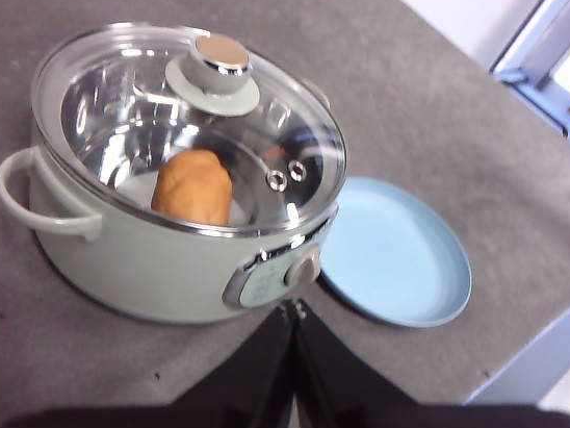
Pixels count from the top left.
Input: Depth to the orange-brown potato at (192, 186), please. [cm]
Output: Around 36.5 centimeters
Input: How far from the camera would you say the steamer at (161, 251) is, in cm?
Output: Around 30.6 centimeters
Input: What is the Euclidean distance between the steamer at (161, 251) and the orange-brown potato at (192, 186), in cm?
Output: Around 7.5 centimeters
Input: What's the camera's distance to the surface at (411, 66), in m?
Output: Around 0.905 meters
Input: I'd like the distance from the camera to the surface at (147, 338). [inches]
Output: Around 15.1 inches
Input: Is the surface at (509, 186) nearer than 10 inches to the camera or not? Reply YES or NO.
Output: NO
